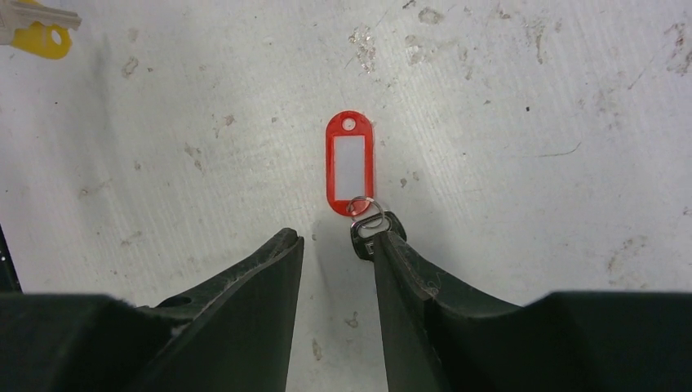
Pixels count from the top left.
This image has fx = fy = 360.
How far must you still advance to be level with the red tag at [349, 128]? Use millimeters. About 49 millimeters, forward only.
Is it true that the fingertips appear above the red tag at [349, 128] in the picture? No.
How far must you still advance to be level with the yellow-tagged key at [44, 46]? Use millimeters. About 70 millimeters, forward only.
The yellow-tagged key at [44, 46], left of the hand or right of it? Left.
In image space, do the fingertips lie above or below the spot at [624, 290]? The fingertips appear above the spot at [624, 290] in the photo.
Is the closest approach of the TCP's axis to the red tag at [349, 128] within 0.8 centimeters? no
